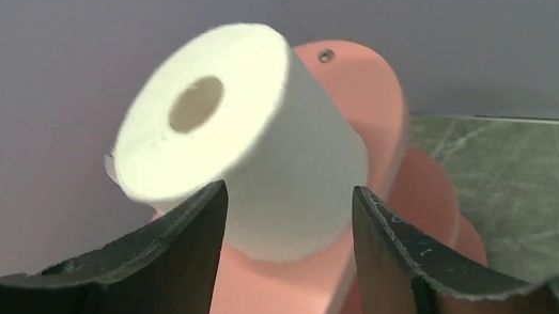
For the fingers to line up with the white paper towel roll at (232, 110), the hand should shift 2.9 cm to the left.
Measured along the approach axis, the fingertips are short of the white paper towel roll at (232, 110) by 5.6 cm.
